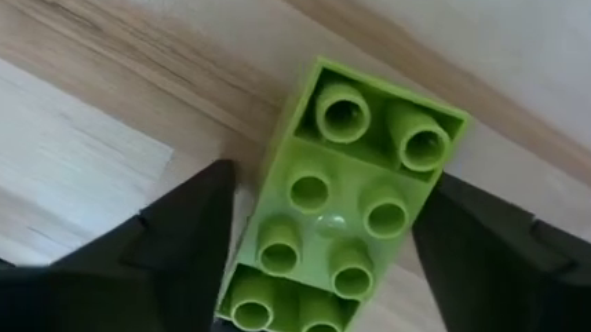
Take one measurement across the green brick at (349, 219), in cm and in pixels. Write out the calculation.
Real size ≈ 3.2 cm
Edges: (265, 177), (400, 244)
Size in pixels = √((400 − 265)² + (244 − 177)²) = 151 px
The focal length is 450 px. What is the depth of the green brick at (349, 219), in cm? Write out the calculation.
Distance from the camera = focal length × real size ÷ size in pixels = 450 × 3.2 ÷ 151 = 9.5 cm
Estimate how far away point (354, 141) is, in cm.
8.8
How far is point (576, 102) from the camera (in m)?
0.103
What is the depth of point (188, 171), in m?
0.109
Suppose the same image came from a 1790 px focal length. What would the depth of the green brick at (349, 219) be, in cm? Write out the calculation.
Distance from the camera = focal length × real size ÷ size in pixels = 1790 × 3.2 ÷ 151 = 37.9 cm
